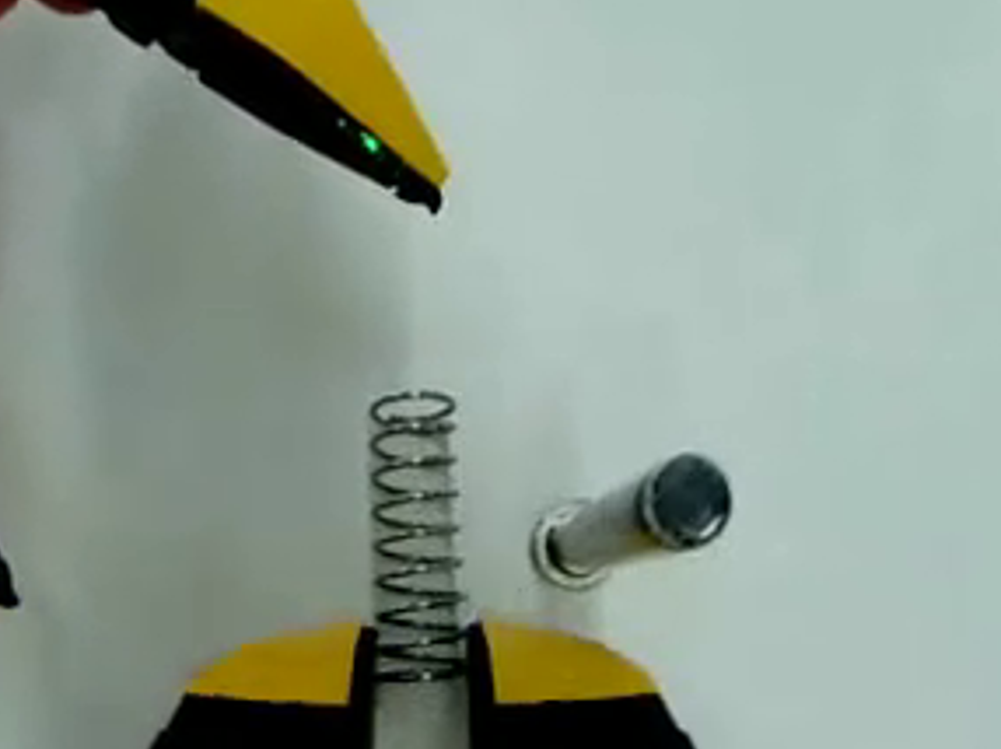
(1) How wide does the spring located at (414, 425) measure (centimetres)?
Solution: 1.5
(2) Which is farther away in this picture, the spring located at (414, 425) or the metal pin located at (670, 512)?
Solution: spring
